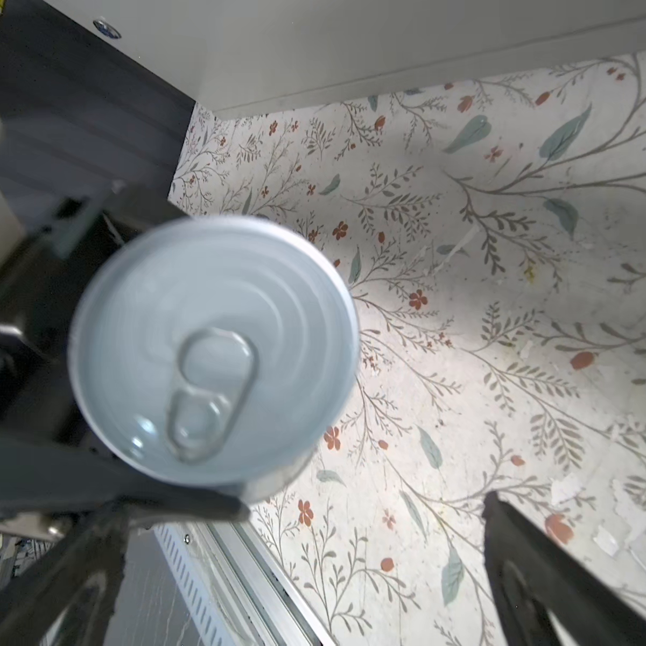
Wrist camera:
Q: If I'm looking through this camera, how far away is the white-lid can?
A: about 10.3 centimetres
Q: How far should you strafe to line up with the white-lid can?
A: 2.5 centimetres left
Q: Vertical offset of the white-lid can w.r.t. gripper axis, tool frame.
A: 3.5 centimetres up
